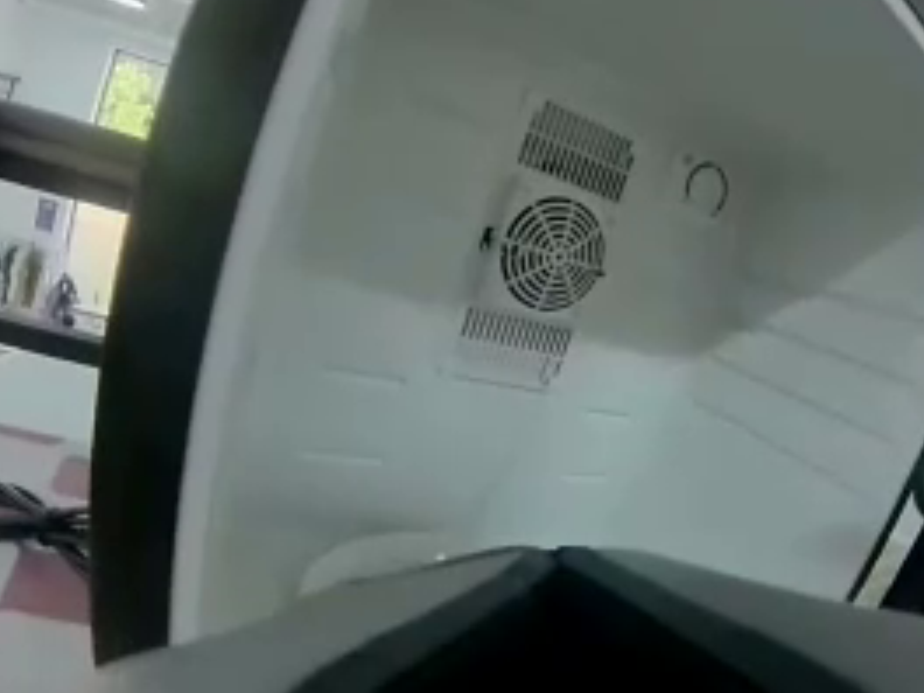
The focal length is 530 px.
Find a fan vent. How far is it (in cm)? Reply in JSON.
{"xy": [551, 243], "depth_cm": 38.0}
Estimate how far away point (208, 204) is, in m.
0.099
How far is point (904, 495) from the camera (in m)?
0.308
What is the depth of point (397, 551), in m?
0.393
